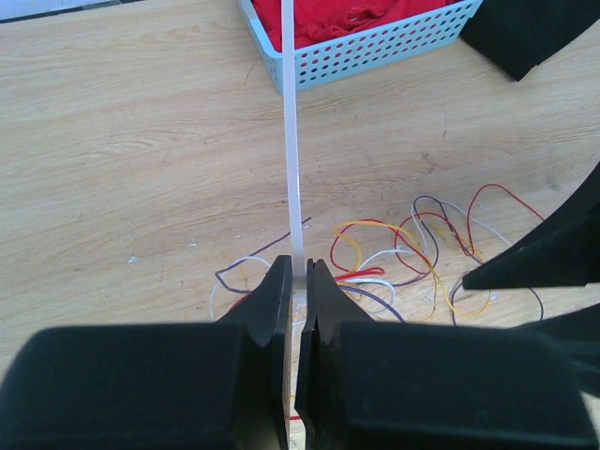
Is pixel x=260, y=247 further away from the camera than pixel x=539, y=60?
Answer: no
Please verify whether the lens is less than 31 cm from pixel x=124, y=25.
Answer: no
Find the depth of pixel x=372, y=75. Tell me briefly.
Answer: It's roughly 50.5 cm from the lens.
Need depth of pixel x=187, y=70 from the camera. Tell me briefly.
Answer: Estimated at 49.8 cm.
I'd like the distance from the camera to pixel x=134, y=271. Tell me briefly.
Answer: It's about 40.8 cm away.
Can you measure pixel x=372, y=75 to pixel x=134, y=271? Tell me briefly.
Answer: About 39.7 cm apart.
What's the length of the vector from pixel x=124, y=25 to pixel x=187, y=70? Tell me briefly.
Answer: 12.5 cm or so.
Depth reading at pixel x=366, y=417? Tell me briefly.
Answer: The depth is 2.9 cm.
